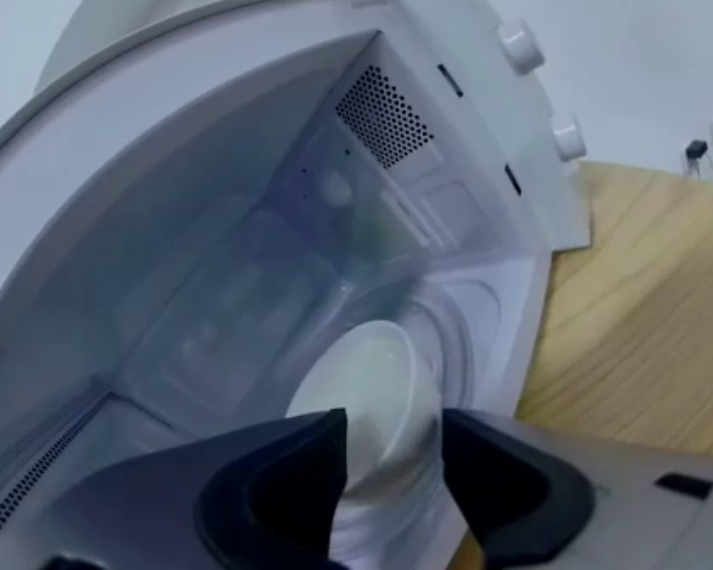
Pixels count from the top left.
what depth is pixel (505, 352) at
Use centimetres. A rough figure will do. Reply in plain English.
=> In camera coordinates, pixel (505, 352) has a depth of 14 cm.
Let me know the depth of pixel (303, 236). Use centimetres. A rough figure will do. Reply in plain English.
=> Pixel (303, 236) lies at roughly 33 cm from the camera.
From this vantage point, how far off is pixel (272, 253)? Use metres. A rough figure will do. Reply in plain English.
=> In camera coordinates, pixel (272, 253) has a depth of 0.33 m.
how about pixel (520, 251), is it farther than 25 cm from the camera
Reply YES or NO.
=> NO.
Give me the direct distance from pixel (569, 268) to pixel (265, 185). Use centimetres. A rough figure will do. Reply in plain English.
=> The 3D distance between pixel (569, 268) and pixel (265, 185) comes to 32 cm.
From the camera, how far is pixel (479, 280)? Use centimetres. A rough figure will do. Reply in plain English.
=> The camera is separated from pixel (479, 280) by 19 cm.
